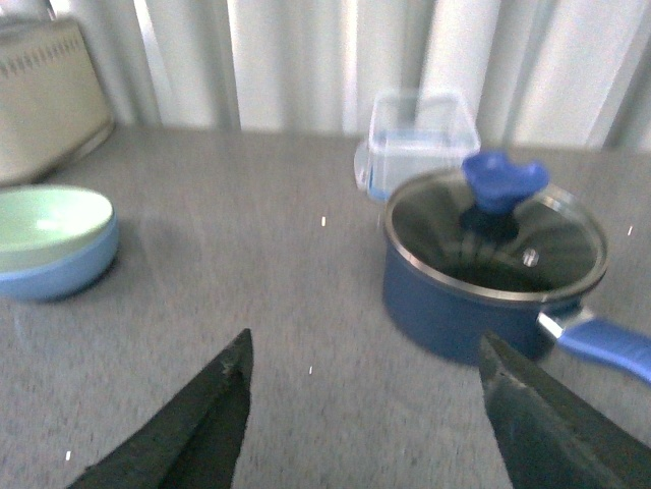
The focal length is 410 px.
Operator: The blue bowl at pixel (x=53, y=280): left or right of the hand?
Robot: left
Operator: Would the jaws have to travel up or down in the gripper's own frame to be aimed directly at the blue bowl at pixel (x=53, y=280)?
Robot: down
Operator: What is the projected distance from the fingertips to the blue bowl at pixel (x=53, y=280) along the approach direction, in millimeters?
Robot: 215
